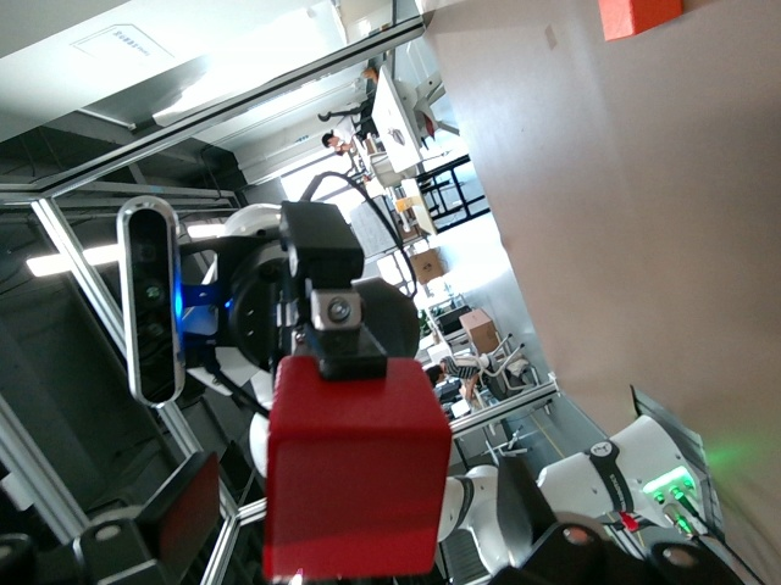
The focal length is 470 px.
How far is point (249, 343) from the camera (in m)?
0.277
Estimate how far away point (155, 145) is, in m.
1.237
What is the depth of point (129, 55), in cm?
264.0
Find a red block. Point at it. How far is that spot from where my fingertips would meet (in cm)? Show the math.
Where the fingertips would meet: pixel (362, 466), depth: about 16.4 cm
Red block: pixel (359, 450), depth: about 14.7 cm
Ahead = object depth - fingertip depth = 14.7 - 16.4 = -1.7 cm
Right of the fingertips: about 0.0 cm
Down from the fingertips: about -1.1 cm
Total distance = sqrt(ahead^2 + right^2 + down^2) = sqrt((-1.7)^2 + 0.0^2 + (-1.1)^2) = 2.0 cm
